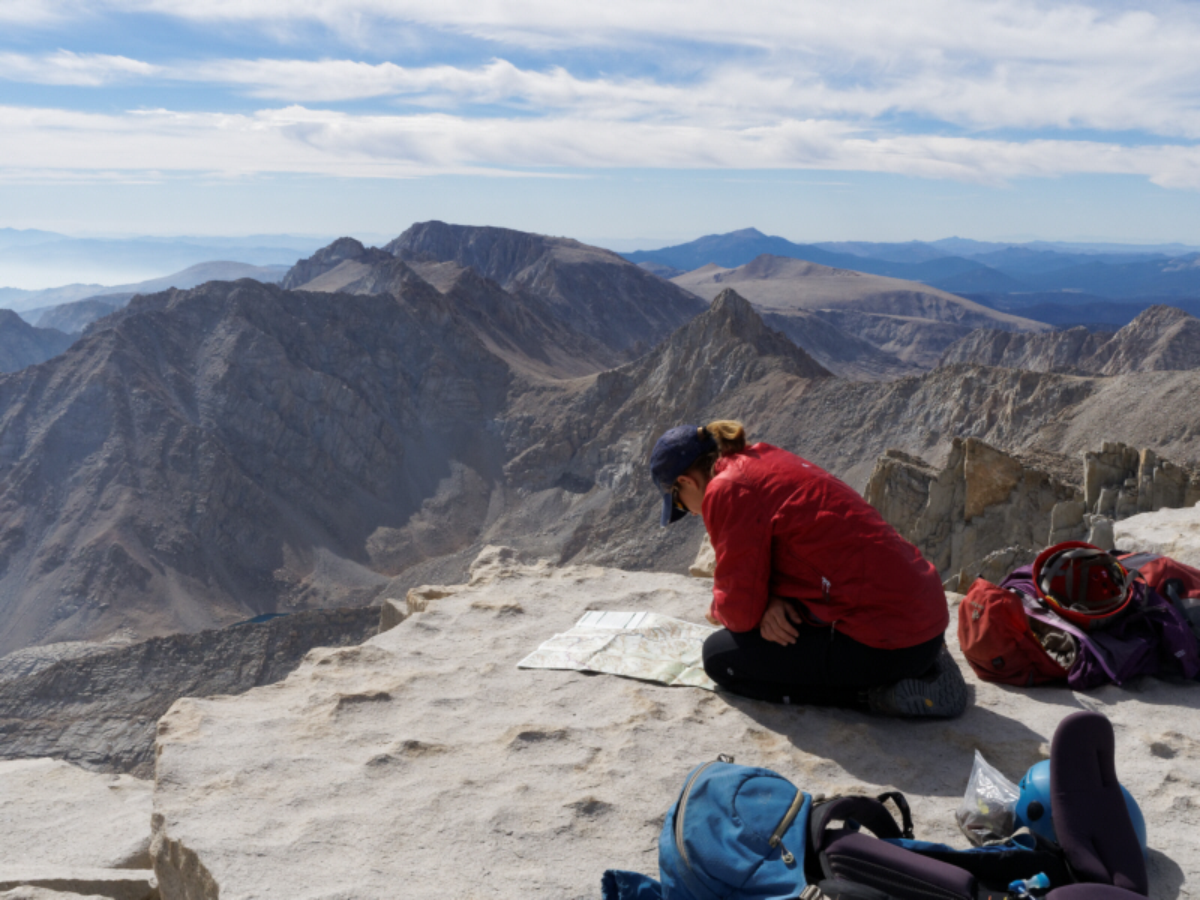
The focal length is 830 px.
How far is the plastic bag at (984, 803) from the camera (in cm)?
332.0
